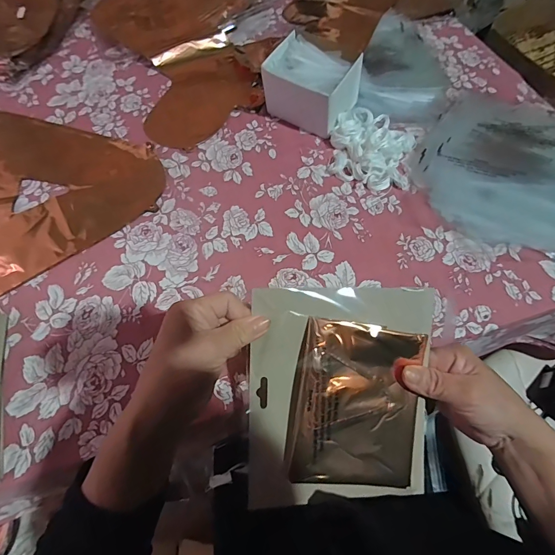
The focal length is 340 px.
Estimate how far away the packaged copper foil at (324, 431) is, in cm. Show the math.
Opposite edges: (341, 288), (341, 496)
True size ≈ 18.5 cm
Size in pixels = 496 - 288 = 208 px
Depth = focal length × true size / size in pixels = 340 × 18.5 / 208 = 30.2 cm
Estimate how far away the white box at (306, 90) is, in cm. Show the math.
Opposite edges: (261, 66), (356, 101)
True size ≈ 15.1 cm
Size in pixels = √((356 - 261)² + (101 - 66)²) = 101 px
Depth = focal length × true size / size in pixels = 340 × 15.1 / 101 = 50.8 cm
